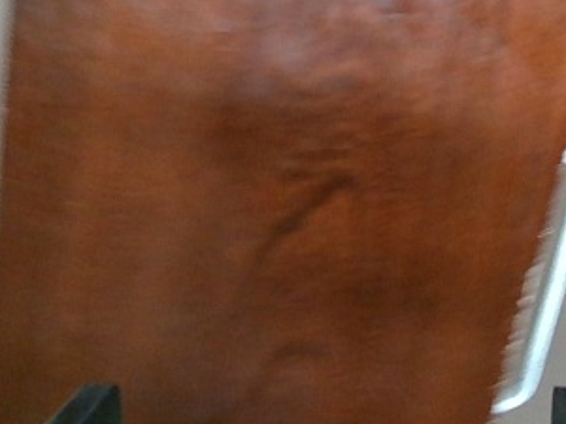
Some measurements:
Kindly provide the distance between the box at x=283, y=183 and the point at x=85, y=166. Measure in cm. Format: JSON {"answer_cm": 9.0}
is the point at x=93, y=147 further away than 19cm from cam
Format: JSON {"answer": true}
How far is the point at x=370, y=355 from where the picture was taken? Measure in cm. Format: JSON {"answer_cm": 36.8}
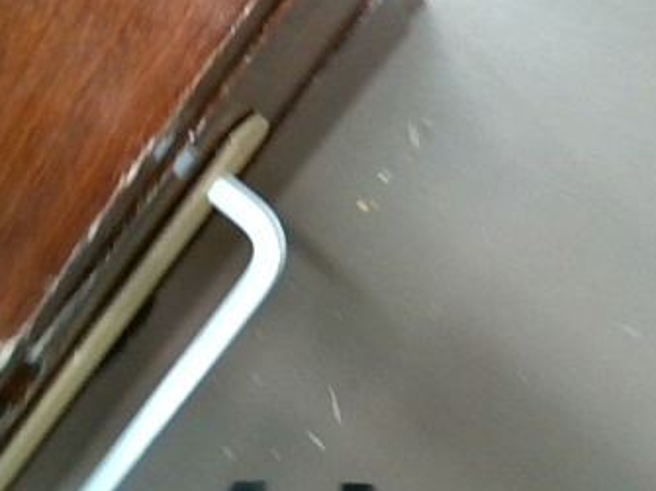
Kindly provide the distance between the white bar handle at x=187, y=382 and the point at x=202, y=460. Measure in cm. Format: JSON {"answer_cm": 19.9}
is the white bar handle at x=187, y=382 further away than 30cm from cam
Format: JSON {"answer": false}
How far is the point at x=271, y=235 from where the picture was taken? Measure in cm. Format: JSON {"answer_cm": 21.8}
